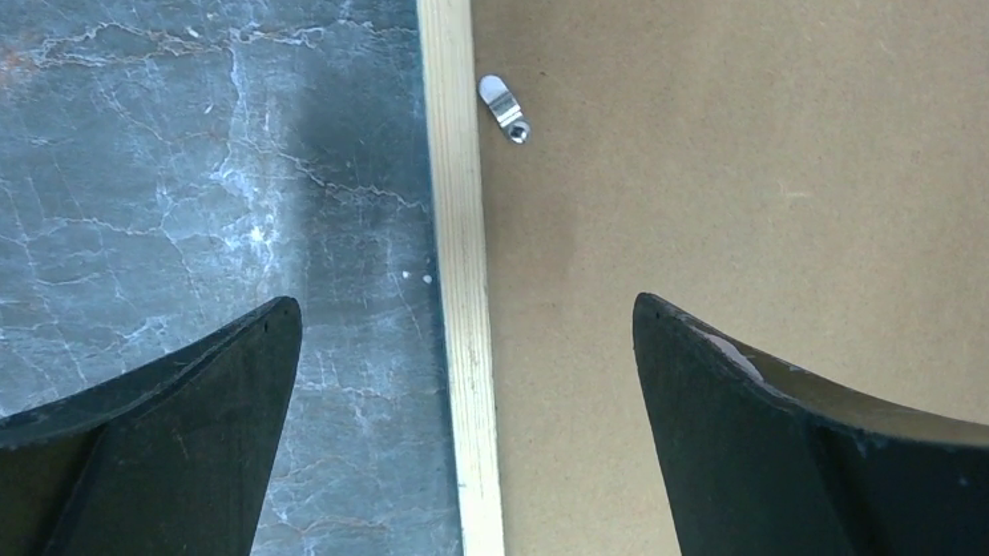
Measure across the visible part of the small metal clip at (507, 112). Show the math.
True size: about 2.3 cm
Opposite edges: (484, 76), (525, 140)
Size in the image = sqrt((525 - 484)^2 + (140 - 76)^2) = 76 px
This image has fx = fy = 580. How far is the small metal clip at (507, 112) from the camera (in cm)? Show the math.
Distance = focal length * true size / size in the image = 580 * 2.3 / 76 = 17.6 cm
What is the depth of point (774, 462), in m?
0.08
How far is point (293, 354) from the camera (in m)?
0.14
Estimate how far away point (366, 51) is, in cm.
17.2
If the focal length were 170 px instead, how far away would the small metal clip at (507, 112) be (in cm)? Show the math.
Distance = focal length * true size / size in the image = 170 * 2.3 / 76 = 5.1 cm
